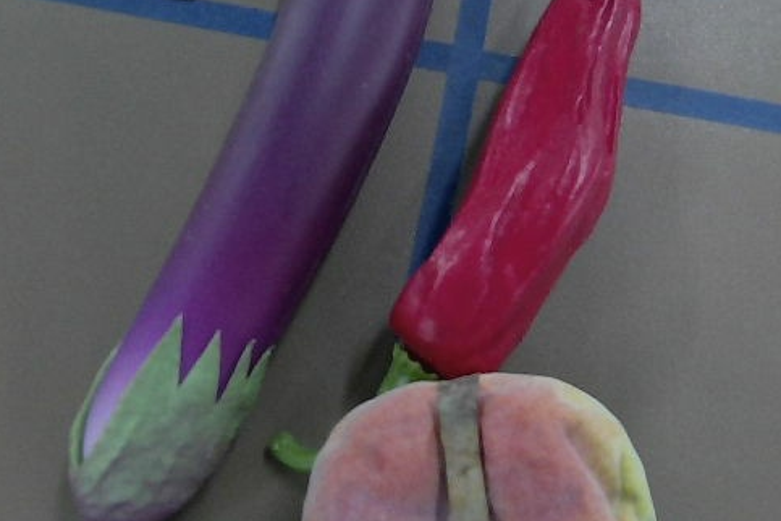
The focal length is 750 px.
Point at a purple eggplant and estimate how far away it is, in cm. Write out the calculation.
Position in the image: (172, 397)
Edge pixels: (193, 212), (318, 268)
Size in pixels = sqrt((318 - 193)**2 + (268 - 212)**2) = 137 px
Actual size ~ 3.7 cm
Distance from the camera = focal length * actual size / size in pixels = 750 * 3.7 / 137 = 20.3 cm
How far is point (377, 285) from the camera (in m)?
0.23
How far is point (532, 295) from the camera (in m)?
0.20
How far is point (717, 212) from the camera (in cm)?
23.6
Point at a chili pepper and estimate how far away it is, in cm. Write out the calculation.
Position in the image: (469, 303)
Edge pixels: (486, 147), (604, 207)
Size in pixels = sqrt((604 - 486)**2 + (207 - 147)**2) = 132 px
Actual size ~ 3.7 cm
Distance from the camera = focal length * actual size / size in pixels = 750 * 3.7 / 132 = 21.0 cm
